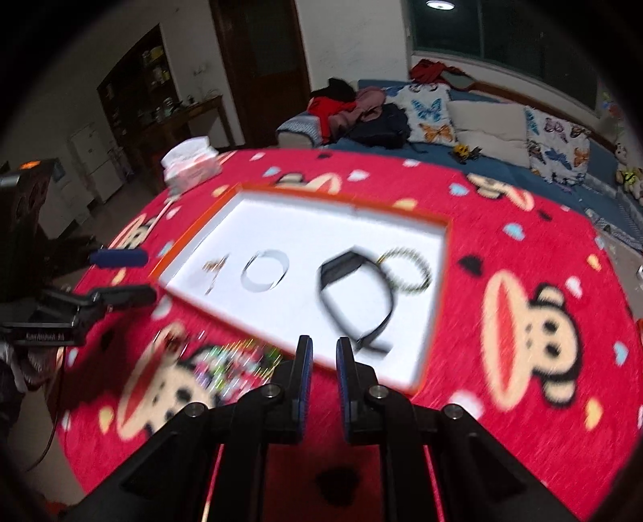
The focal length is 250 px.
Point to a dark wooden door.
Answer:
(261, 60)

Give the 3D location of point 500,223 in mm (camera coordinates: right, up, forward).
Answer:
(243, 75, 267)

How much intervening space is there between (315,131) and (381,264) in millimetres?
1209

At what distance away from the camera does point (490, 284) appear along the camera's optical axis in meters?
0.215

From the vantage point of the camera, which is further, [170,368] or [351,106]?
[351,106]

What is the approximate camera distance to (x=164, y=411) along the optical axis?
0.169 meters

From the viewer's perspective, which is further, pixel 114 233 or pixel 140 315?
pixel 114 233

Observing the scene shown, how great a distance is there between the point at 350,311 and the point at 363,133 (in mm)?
1317

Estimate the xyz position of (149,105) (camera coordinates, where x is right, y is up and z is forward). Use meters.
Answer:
(-2.747, 2.748, 2.464)

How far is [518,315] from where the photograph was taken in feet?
0.613

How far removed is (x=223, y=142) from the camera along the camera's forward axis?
231.8 centimetres

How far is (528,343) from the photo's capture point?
16.7 cm

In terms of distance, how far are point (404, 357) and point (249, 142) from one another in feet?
8.781

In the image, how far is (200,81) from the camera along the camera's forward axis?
173.6cm

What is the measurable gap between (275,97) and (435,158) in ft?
5.503

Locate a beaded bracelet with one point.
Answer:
[408, 269]

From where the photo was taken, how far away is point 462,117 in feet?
3.760

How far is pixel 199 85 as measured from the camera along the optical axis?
1780mm

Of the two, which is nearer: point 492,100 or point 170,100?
point 492,100

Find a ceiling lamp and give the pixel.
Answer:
(440, 5)
